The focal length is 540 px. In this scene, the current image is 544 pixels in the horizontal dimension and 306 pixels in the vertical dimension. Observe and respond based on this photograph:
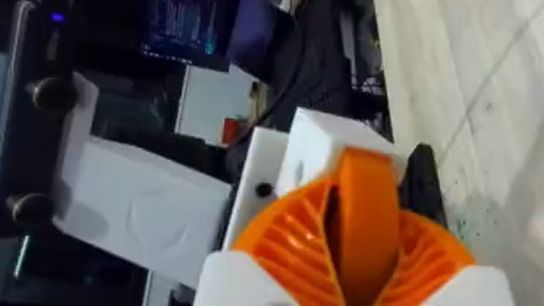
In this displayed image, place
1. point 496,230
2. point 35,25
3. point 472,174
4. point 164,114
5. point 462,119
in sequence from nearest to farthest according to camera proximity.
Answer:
point 35,25 → point 496,230 → point 472,174 → point 462,119 → point 164,114

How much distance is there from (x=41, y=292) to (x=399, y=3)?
4873 millimetres

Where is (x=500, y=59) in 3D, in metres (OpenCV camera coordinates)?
(0.176, -0.073, 0.398)

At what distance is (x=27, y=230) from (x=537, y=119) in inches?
12.33

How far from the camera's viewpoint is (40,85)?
0.888ft

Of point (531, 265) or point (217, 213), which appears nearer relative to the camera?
point (217, 213)

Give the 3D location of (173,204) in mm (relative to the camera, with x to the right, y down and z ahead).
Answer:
(-49, 26, 278)

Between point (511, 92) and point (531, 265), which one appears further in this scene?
point (511, 92)

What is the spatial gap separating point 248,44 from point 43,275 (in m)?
3.691

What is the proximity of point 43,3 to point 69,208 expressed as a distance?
0.335 feet

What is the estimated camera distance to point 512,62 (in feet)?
1.252

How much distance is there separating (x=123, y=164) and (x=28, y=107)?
0.050 metres

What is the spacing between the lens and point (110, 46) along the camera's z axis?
296.2cm

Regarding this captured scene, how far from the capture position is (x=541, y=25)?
14.00 inches

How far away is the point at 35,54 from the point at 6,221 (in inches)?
3.48

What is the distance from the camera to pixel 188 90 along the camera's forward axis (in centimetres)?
287.4

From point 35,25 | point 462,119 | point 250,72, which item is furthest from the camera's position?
point 250,72

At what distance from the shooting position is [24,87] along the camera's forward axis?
0.894 ft

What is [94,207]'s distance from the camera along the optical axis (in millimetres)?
290

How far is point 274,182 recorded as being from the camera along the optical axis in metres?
0.240

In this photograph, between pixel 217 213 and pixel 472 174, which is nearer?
pixel 217 213

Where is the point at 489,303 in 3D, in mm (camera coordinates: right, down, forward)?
(60, 42, 140)

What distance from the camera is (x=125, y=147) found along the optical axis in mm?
295
